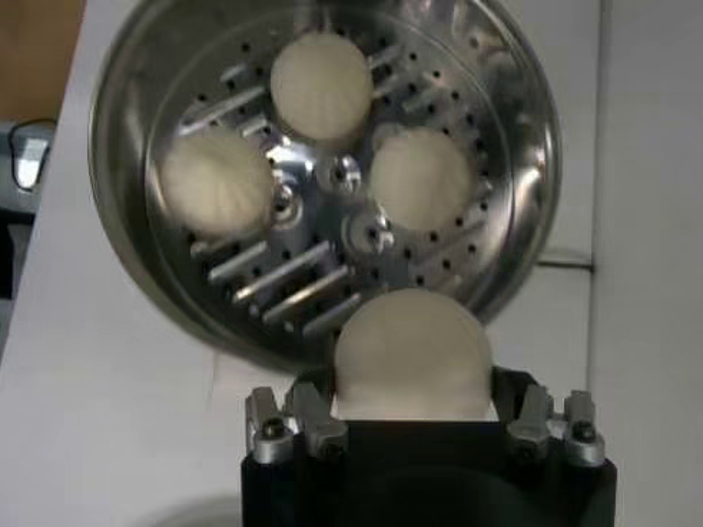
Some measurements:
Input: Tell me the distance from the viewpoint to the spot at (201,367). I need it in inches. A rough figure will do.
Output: The depth is 19 in.
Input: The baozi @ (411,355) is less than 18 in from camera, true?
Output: yes
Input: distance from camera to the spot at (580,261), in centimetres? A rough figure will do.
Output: Depth: 52 cm.
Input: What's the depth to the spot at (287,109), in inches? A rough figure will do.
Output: Roughly 14 in from the viewpoint.
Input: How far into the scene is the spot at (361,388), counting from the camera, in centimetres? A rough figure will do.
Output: The depth is 22 cm.
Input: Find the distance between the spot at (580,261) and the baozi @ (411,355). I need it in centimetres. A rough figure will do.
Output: Looks like 38 cm.
